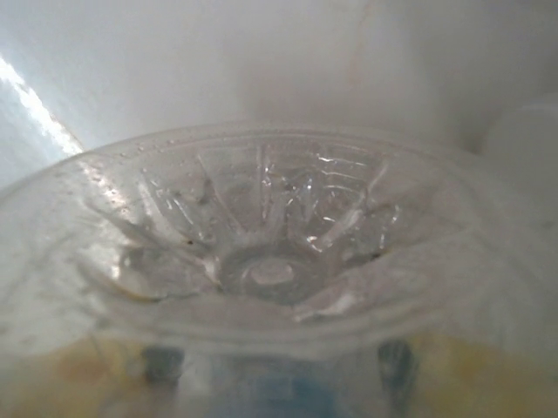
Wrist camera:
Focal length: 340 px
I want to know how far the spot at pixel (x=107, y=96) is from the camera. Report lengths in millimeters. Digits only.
92

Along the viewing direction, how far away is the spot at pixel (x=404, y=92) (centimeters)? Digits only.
9.8

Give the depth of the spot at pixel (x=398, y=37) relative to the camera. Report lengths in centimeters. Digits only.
9.4

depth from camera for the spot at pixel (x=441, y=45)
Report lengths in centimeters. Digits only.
9.5

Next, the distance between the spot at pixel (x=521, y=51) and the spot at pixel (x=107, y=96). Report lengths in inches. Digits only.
4.6

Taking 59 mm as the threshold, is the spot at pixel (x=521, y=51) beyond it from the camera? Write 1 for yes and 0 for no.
1

